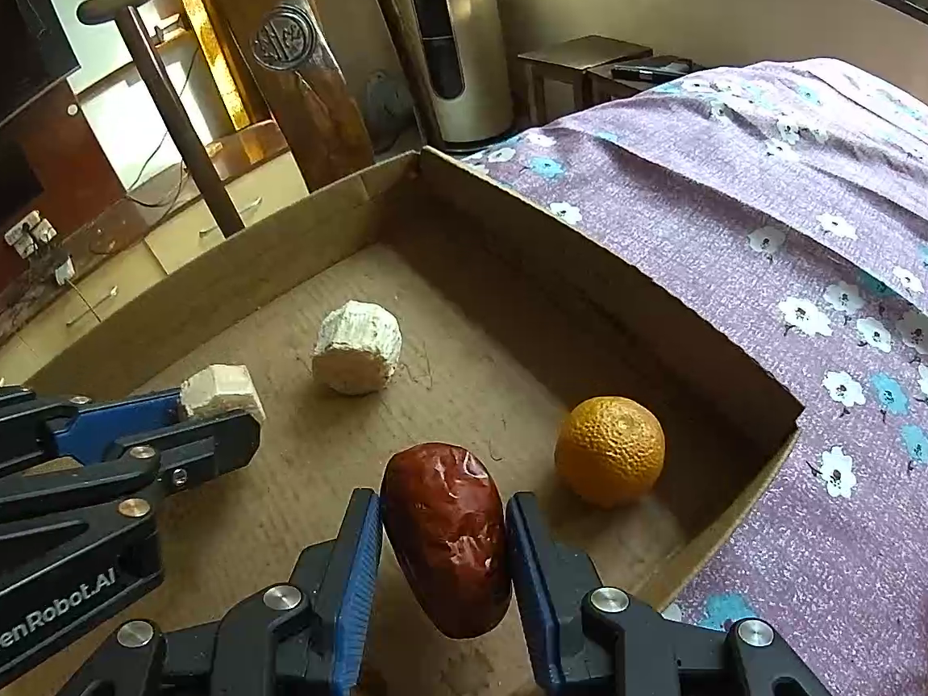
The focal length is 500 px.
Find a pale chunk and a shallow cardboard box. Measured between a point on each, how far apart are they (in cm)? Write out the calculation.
Pale chunk: pixel (358, 348), depth ~ 16.0 cm
Shallow cardboard box: pixel (723, 349), depth ~ 13.2 cm
Gap across the image ~ 11.2 cm
Depth gap = 16.0 - 13.2 = 2.8 cm
Distance = sqrt(gap across the image**2 + depth gap**2) = sqrt(11.2**2 + 2.8**2) = 11.5 cm
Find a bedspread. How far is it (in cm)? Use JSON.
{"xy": [850, 206], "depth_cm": 21.6}
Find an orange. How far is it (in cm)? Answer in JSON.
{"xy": [609, 450], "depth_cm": 12.7}
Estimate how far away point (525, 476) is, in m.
0.15
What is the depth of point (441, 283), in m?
0.21
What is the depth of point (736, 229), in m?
0.21
